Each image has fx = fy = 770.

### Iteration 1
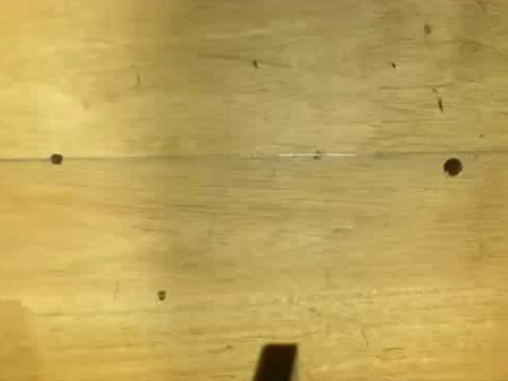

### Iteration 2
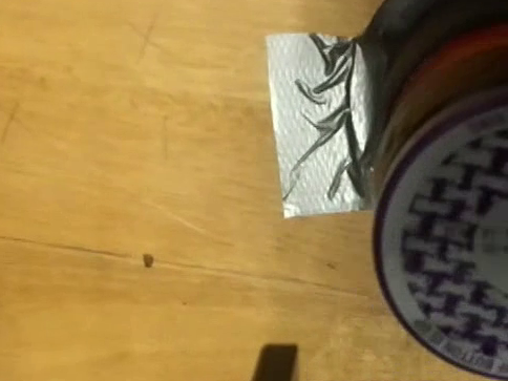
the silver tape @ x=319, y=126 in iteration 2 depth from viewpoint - 29.2 cm

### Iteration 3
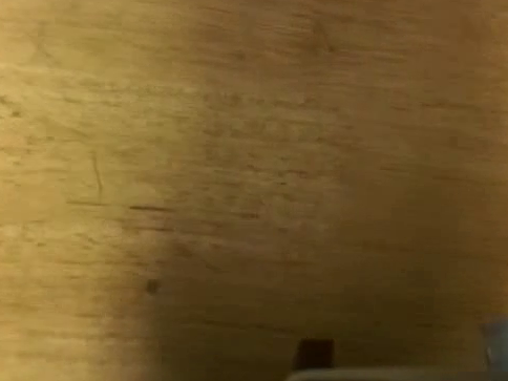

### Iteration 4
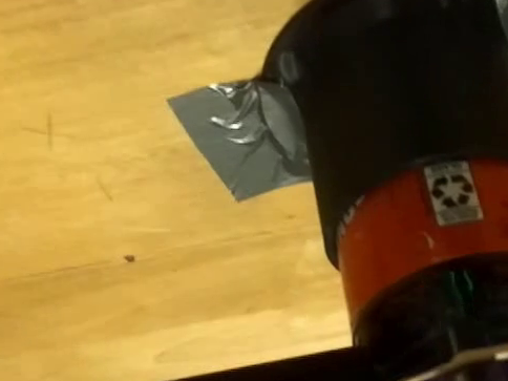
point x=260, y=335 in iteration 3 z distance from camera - 24.2 cm
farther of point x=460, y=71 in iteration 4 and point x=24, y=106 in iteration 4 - Point x=24, y=106 in iteration 4
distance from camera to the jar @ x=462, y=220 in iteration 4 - 20.7 cm
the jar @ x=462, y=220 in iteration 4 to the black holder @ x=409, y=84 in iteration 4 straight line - 4.9 cm
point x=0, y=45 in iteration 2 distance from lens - 31.2 cm
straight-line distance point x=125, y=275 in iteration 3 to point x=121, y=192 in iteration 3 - 2.5 cm
